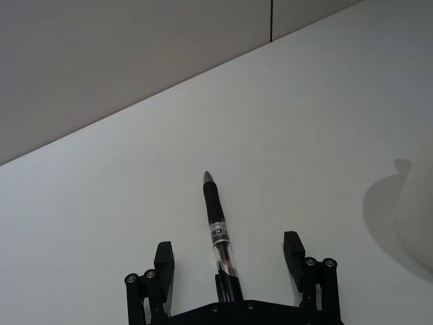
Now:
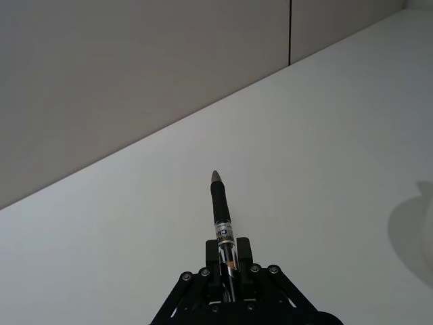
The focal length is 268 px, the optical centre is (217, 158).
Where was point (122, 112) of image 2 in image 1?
[85, 73]
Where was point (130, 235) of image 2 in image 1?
[90, 208]
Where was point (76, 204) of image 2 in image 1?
[31, 174]
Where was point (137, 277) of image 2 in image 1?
[95, 253]
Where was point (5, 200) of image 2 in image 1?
out of view
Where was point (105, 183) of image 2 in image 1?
[65, 152]
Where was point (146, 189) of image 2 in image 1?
[112, 158]
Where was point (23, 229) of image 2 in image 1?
out of view
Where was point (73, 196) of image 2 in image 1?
[28, 165]
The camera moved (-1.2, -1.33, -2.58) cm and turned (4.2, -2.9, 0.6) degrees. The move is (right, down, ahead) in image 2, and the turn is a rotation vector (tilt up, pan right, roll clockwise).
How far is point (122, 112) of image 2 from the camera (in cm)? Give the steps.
Match in image 1: (85, 73)
Lens distortion: small
Corrected for the turn = (85, 73) rotated by (-4.2, 2.9, -0.6) degrees = (103, 97)
Parallax in x = 103 - 122 = -19 px
Pixels from centre = 103 - 217 = -114 px
Depth = (focal length * move right - pixels from centre * move ahead) / parallax = (268 * (-1.2) - (-114) * (-2.58)) / (-19) = (-321.6 - 294.12) / (-19) = -615.72 / (-19) = 32.4 cm
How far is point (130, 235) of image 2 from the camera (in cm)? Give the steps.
Match in image 1: (90, 208)
Lens distortion: small
Corrected for the turn = (90, 208) rotated by (-4.2, 2.9, -0.6) degrees = (105, 229)
Parallax in x = 105 - 130 = -25 px
Pixels from centre = 105 - 217 = -112 px
Depth = (focal length * move right - pixels from centre * move ahead) / parallax = (268 * (-1.2) - (-112) * (-2.58)) / (-25) = (-321.6 - 288.96) / (-25) = -610.56 / (-25) = 24.4 cm
